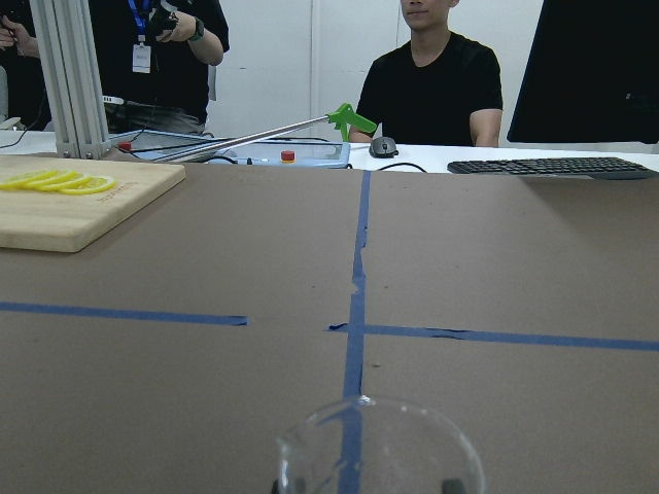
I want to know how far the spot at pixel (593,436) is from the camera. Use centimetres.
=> 23.1 centimetres
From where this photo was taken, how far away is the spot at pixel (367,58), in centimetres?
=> 237.5 centimetres
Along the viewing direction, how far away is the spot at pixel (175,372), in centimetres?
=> 26.6 centimetres
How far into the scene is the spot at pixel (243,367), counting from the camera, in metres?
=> 0.272 metres
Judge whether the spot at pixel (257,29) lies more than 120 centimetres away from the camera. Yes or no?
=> yes
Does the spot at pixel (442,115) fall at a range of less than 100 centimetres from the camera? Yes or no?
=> no
